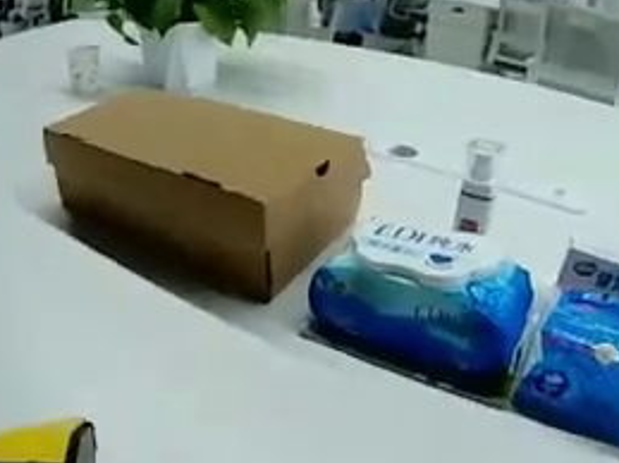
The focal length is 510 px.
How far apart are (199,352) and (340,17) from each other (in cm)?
438.2

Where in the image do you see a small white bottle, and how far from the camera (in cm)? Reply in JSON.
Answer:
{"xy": [479, 184], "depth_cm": 38.3}

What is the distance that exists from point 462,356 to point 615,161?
55.4cm

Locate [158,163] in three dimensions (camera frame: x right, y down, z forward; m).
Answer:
(-0.123, -0.054, 0.397)

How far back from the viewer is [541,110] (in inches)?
34.41

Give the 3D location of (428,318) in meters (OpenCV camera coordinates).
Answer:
(0.078, 0.058, 0.323)

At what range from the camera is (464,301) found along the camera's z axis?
1.009ft

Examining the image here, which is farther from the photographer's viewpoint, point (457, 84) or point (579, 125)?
point (457, 84)

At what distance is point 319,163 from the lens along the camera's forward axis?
0.403m

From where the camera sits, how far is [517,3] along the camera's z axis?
9.399ft

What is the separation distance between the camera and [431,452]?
0.277 m

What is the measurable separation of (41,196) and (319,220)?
34.0 centimetres

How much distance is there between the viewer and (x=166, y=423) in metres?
0.293

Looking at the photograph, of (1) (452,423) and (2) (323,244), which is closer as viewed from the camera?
(1) (452,423)

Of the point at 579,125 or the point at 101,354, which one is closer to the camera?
the point at 101,354

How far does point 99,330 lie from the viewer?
0.360m

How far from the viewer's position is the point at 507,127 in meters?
0.774

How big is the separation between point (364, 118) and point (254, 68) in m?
0.358

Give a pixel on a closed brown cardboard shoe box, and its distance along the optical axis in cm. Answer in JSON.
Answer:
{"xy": [209, 184], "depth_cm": 36.8}
